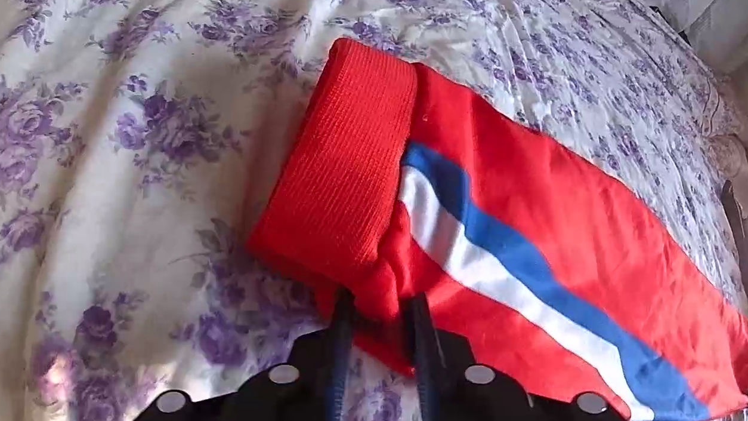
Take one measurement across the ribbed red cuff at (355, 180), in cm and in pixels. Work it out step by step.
Physical size ≈ 3.7 cm
Edges: (291, 152), (395, 197)
Size in pixels = √((395 - 291)² + (197 - 152)²) = 113 px
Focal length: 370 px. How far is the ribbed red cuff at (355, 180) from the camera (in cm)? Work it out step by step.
Depth = focal length × physical size / size in pixels = 370 × 3.7 / 113 = 12.1 cm
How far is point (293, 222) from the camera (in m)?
0.111
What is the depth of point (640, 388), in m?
0.172
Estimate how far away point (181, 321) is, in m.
0.103
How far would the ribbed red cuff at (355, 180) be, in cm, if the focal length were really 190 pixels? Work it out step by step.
Depth = focal length × physical size / size in pixels = 190 × 3.7 / 113 = 6.2 cm
